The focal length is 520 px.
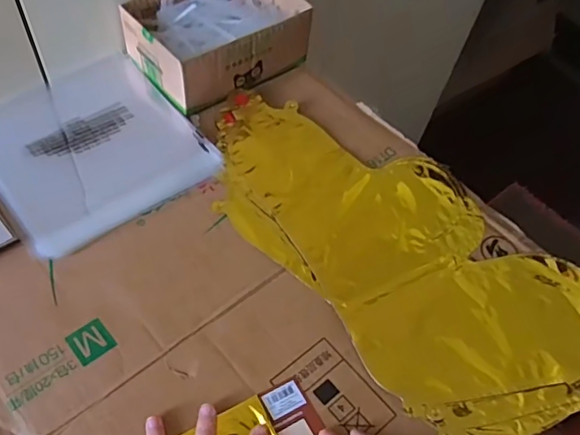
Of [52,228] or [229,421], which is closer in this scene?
[229,421]

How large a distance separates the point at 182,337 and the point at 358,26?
4.154ft

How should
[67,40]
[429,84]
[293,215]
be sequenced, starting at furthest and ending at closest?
[429,84]
[67,40]
[293,215]

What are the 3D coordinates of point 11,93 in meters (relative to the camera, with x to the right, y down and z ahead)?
(-0.334, -0.145, 0.624)

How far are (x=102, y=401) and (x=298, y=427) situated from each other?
16.3 centimetres

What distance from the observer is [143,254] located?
0.490m

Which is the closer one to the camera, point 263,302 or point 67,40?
point 263,302

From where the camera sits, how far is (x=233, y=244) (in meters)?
0.507

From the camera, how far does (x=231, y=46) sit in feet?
1.923

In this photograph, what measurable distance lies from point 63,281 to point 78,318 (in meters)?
0.041

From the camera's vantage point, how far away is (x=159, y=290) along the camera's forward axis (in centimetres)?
46.7

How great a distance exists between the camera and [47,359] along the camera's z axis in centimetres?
41.5

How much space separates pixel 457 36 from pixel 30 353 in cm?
127.3

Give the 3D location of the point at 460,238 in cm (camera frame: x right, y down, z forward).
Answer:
(17.3, 2.5, 54.7)

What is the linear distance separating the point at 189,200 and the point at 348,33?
3.740ft

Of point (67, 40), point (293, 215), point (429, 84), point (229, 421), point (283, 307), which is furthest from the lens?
point (429, 84)

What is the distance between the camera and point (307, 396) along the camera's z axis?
0.426 m

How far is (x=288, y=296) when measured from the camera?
0.478 m

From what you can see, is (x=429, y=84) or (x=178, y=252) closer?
(x=178, y=252)

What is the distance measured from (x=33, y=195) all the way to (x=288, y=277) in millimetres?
266

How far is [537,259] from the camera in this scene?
546 mm

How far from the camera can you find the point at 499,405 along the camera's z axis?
0.446m

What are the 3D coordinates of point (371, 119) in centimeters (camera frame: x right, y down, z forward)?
(9.3, -11.1, 63.8)
